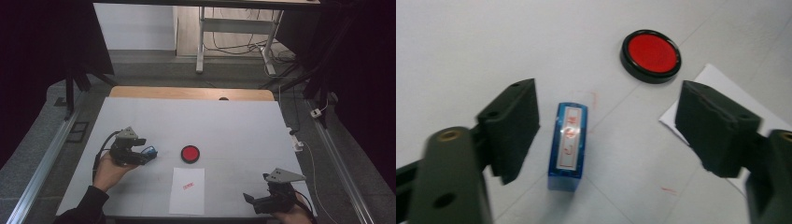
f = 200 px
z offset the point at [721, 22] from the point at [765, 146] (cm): 22.2
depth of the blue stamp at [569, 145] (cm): 11.5
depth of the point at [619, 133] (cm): 18.5
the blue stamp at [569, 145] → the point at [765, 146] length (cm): 8.6
